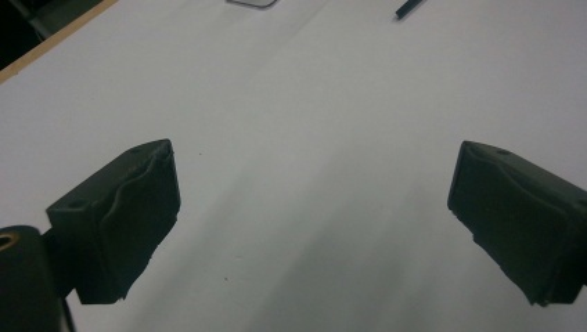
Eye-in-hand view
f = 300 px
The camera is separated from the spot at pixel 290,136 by 168mm.
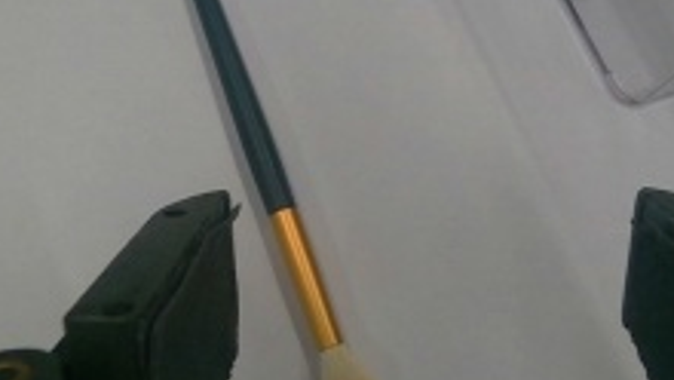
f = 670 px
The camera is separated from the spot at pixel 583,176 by 194mm.
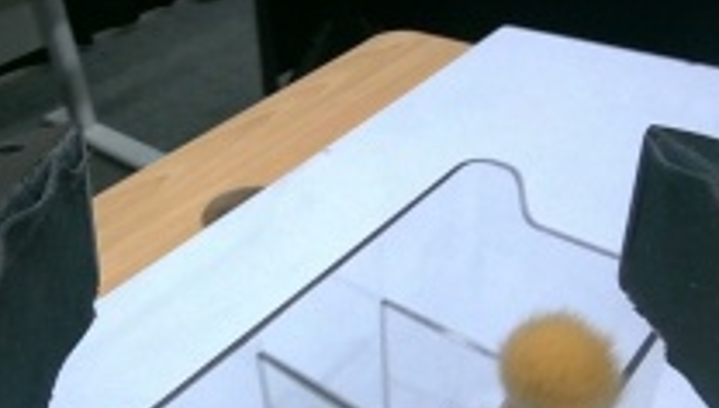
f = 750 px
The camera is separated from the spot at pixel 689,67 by 471mm.
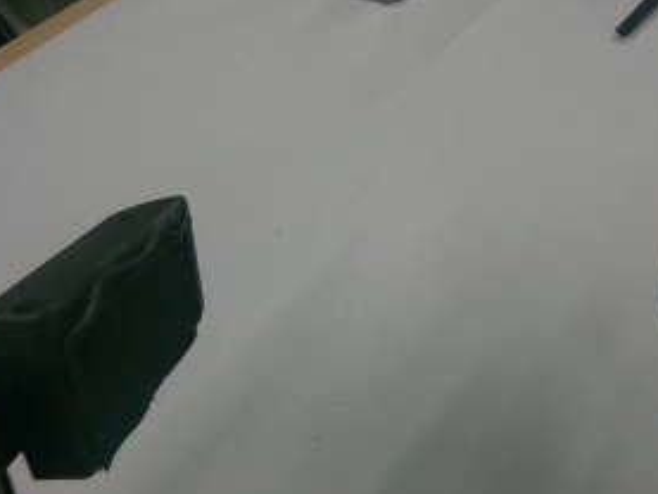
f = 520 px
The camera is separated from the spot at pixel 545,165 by 169mm.
